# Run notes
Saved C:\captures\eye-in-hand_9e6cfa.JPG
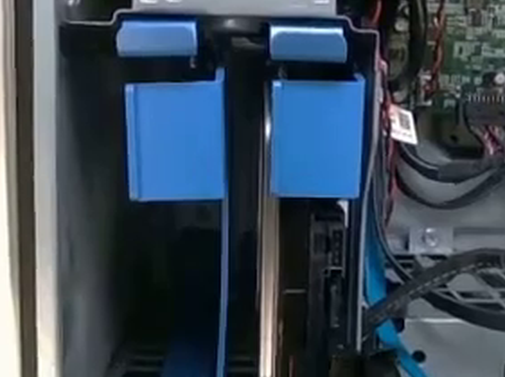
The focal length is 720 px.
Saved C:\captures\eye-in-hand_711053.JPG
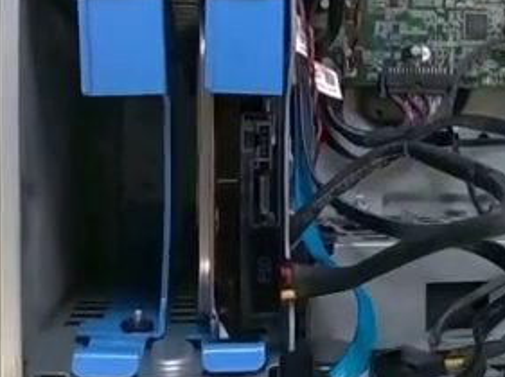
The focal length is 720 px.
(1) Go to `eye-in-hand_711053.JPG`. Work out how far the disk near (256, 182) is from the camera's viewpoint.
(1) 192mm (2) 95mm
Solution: (1)
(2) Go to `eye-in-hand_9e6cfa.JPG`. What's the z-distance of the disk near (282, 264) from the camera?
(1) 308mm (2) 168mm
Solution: (2)
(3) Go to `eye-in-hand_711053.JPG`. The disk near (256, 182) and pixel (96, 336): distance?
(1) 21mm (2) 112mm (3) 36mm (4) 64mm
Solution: (4)
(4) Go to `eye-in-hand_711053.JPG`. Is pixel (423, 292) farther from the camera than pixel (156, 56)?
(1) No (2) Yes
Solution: (2)
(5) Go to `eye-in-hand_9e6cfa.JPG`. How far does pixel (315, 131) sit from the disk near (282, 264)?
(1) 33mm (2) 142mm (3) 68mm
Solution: (1)
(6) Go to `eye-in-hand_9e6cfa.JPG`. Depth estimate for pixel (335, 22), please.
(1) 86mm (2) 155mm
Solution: (2)
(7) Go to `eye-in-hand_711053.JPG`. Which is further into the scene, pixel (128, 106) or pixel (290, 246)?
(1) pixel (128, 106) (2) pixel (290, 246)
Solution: (1)
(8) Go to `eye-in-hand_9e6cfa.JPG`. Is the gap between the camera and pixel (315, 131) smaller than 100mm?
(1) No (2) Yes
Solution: (1)
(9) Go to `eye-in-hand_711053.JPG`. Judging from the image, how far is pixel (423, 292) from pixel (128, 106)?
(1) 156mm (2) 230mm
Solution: (1)
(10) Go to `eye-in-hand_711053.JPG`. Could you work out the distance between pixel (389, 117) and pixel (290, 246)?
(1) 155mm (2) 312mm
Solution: (1)
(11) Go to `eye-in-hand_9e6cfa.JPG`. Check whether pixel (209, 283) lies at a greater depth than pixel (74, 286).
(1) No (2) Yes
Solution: (2)
